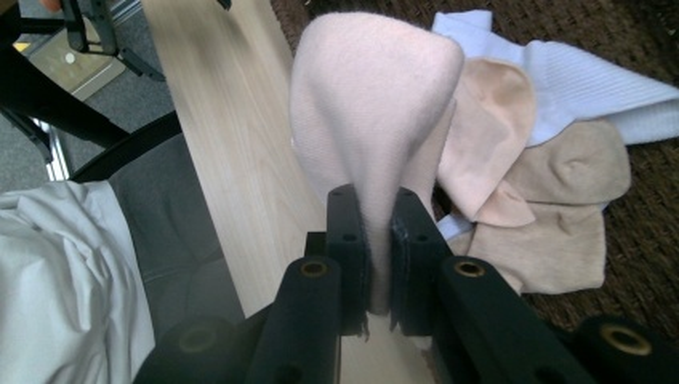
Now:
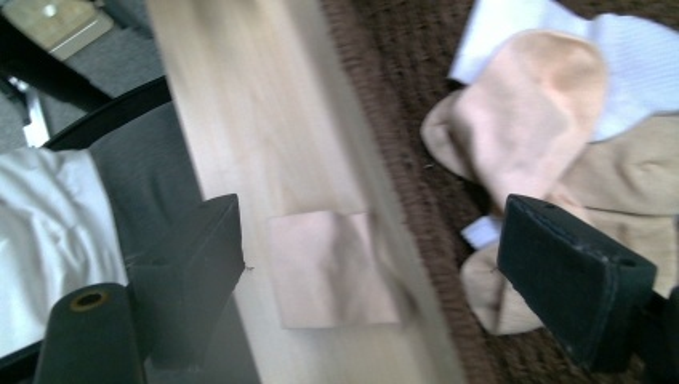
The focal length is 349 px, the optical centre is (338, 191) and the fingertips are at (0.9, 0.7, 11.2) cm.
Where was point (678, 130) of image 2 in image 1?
[593, 132]
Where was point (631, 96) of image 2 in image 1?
[559, 107]
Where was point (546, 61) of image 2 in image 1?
[485, 82]
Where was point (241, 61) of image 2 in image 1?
[238, 96]
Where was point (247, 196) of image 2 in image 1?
[247, 210]
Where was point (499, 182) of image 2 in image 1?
[453, 184]
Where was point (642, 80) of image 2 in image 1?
[566, 93]
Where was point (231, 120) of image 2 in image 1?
[231, 146]
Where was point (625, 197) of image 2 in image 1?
[557, 190]
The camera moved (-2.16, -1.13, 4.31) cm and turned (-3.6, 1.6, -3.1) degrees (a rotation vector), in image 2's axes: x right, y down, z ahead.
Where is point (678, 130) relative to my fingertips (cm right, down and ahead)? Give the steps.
Same point in image 1: (593, 132)
Lens distortion: small
With the camera's turn undone = (593, 132) rotated by (3.6, -1.6, 3.1) degrees = (584, 124)
Parallax in x = 584 - 678 = -94 px
Pixels from centre = 584 - 338 = 246 px
Depth = (focal length * move right - pixels from centre * move ahead) / parallax = (349 * (-2.16) - 246 * 4.31) / (-94) = (-753.84 - 1060.26) / (-94) = -1814.1 / (-94) = 19.3 cm
Right of the camera = (x - centre x) * depth / focal length = (678 - 338) * 19.3 / 349 = 18.8 cm
Down from the camera = (y - centre y) * depth / focal length = (130 - 191) * 19.3 / 349 = -3.4 cm
From the fingertips = (right, down, depth) - fingertips = (18.8, -3.4, 19.3) - (0.9, 0.7, 11.2) = (17.9, -4.1, 8.1) cm
Between the fingers? no
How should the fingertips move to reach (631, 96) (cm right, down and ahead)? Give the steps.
Same point in image 1: (559, 107)
Lens distortion: small
With the camera's turn undone = (559, 107) rotated by (3.6, -1.6, 3.1) degrees = (554, 97)
Parallax in x = 554 - 631 = -77 px
Pixels from centre = 554 - 338 = 216 px
Depth = (focal length * move right - pixels from centre * move ahead) / parallax = (349 * (-2.16) - 216 * 4.31) / (-77) = (-753.84 - 930.96) / (-77) = -1684.8 / (-77) = 21.9 cm
Right of the camera ≈ 18.6 cm
Down from the camera ≈ -6.0 cm
From the fingertips = (right, down, depth) - fingertips = (18.6, -6.0, 21.9) - (0.9, 0.7, 11.2) = (17.7, -6.7, 10.7) cm
Between the fingers? no
